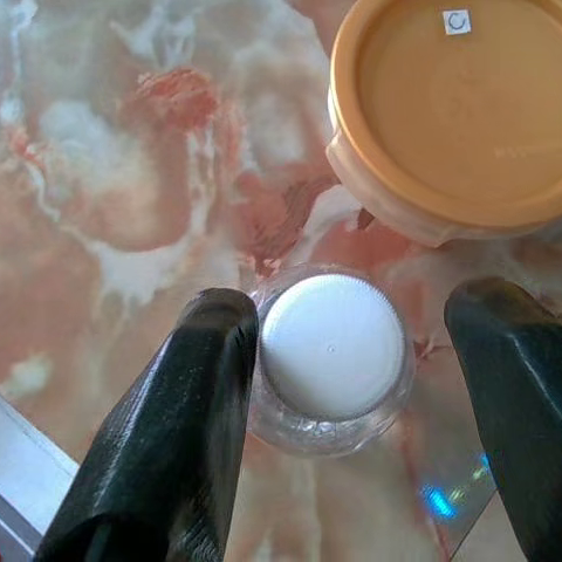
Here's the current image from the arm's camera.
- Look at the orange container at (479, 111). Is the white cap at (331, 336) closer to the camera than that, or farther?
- Closer
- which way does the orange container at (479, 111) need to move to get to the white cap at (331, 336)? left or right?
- Left
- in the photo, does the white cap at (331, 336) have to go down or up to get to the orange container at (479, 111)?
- Up
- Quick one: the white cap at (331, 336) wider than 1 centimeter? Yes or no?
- Yes
